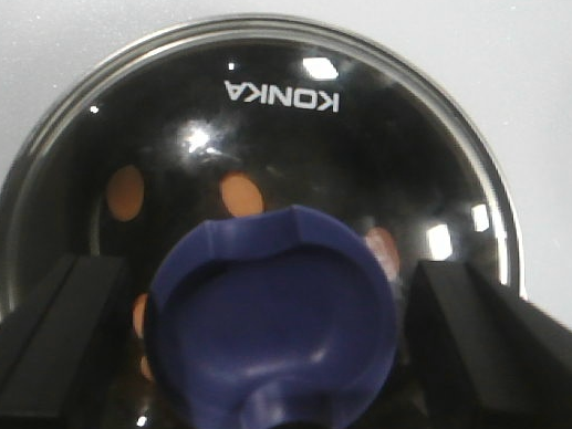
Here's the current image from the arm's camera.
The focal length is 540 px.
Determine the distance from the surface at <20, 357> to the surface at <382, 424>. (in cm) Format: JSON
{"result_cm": 12.2}
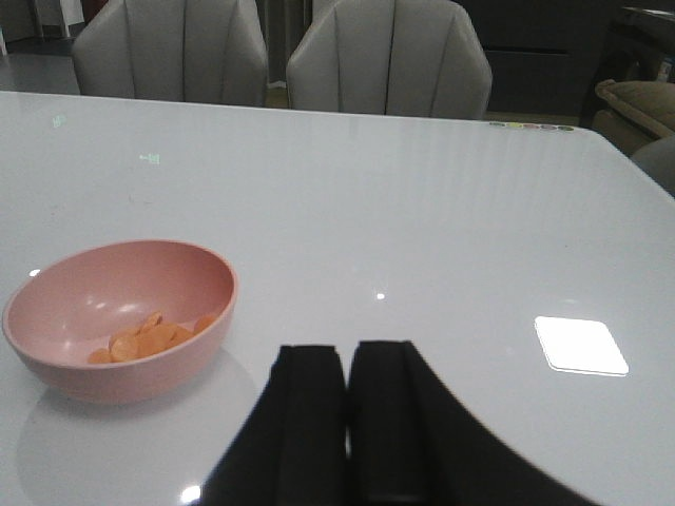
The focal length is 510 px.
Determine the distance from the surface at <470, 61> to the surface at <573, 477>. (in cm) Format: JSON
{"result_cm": 98.7}
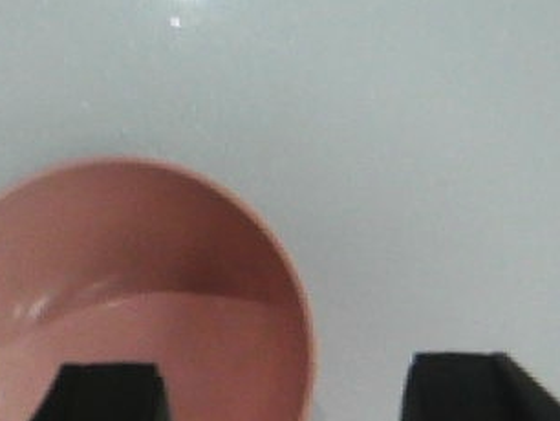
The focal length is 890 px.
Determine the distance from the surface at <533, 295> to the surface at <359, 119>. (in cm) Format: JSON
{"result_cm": 10.0}
